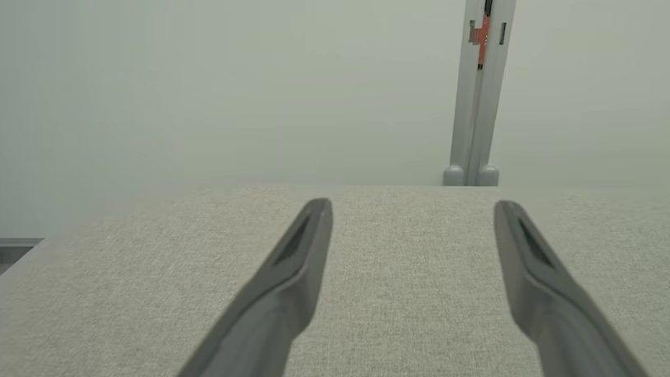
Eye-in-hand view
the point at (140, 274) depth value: 32.1cm
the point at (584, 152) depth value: 70.7cm
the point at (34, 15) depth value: 67.9cm
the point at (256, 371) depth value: 6.9cm
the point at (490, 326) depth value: 24.0cm
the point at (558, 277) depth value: 7.3cm
